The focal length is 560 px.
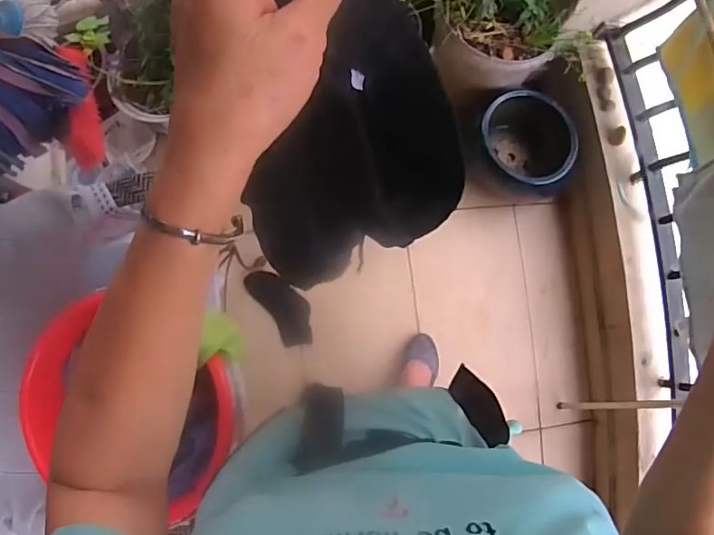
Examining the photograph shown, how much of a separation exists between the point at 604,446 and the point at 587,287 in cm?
41.9

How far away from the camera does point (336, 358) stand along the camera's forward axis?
4.711 ft

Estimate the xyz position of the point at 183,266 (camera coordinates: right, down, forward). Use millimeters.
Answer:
(-77, -2, 241)

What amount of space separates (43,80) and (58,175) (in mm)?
595

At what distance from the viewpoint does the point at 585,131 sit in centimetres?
133.0

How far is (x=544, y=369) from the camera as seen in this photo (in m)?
1.421

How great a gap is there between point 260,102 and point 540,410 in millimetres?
1391

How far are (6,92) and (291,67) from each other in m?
0.920

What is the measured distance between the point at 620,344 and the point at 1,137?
1.473 meters

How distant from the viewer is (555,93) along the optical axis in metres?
1.348

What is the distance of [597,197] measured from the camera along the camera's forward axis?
1.342 m

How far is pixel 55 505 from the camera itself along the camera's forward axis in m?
0.258

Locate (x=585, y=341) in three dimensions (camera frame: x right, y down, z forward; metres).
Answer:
(0.612, 0.183, 1.400)

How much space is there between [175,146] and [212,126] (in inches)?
0.80

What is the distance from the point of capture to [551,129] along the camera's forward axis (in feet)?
4.570

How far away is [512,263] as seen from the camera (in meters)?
1.476

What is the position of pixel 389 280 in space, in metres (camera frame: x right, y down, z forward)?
(0.084, 0.033, 1.473)

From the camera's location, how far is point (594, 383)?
1.380m
